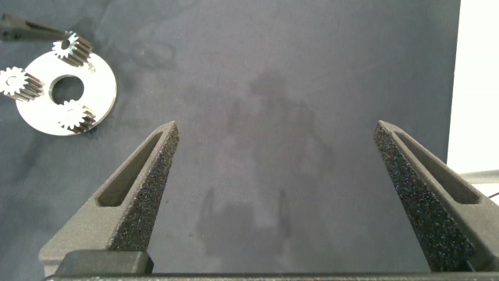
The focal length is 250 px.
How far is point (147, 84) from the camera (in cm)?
39.6
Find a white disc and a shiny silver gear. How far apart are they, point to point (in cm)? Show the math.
White disc: pixel (42, 112), depth ≈ 36.8 cm
Shiny silver gear: pixel (19, 84), depth ≈ 34.8 cm
Offset in the image plane ≈ 3.9 cm
Depth offset = 36.8 - 34.8 = 2.0 cm
Distance = √(offset in the image plane² + depth offset²) = √(3.9² + 2.0²) = 4.4 cm
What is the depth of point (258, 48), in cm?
42.4
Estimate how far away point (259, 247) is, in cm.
36.3
